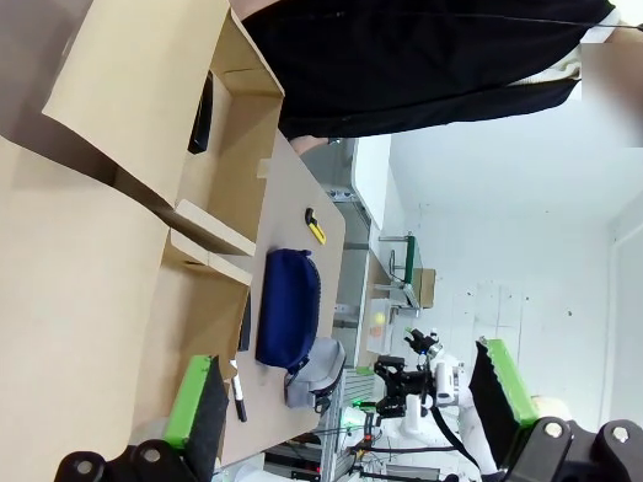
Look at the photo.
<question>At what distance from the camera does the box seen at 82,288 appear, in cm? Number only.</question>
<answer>28.7</answer>
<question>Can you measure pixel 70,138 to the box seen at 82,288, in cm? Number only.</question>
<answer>15.8</answer>
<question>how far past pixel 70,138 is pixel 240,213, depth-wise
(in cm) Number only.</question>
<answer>22.0</answer>
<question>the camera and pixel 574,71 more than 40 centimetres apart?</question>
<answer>Yes</answer>
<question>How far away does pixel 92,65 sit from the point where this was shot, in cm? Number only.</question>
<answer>24.9</answer>
